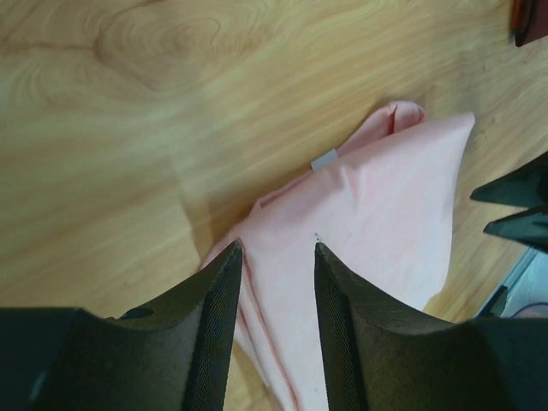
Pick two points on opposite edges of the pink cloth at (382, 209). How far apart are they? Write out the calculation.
True size ≈ 25.6 cm
Endpoints: (246, 352), (473, 115)
Apparent size = √((473 − 246)² + (352 − 115)²) = 328 px
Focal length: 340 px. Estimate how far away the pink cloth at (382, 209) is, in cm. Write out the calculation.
Distance from the camera = focal length × true size ÷ apparent size = 340 × 25.6 ÷ 328 = 26.5 cm
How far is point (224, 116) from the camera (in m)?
0.189
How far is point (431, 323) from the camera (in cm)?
7.1
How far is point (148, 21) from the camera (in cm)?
15.2
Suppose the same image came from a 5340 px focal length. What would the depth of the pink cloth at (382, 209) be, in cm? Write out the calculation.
Distance from the camera = focal length × true size ÷ apparent size = 5340 × 25.6 ÷ 328 = 416.8 cm
